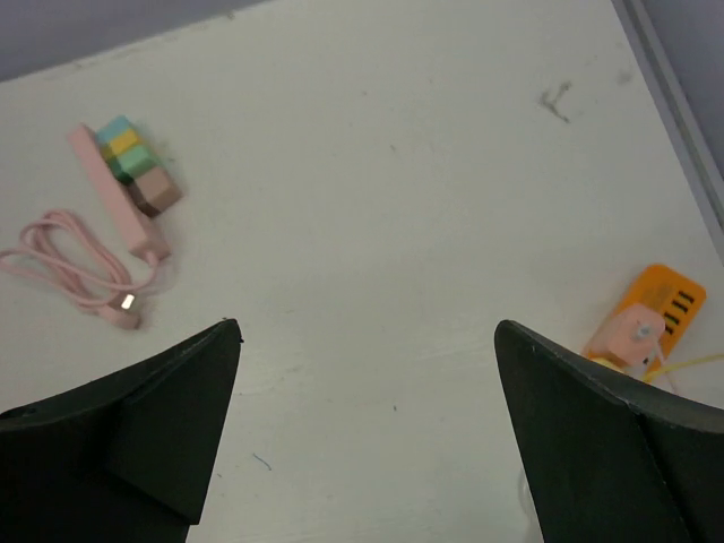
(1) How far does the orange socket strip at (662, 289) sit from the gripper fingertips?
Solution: 33.7 centimeters
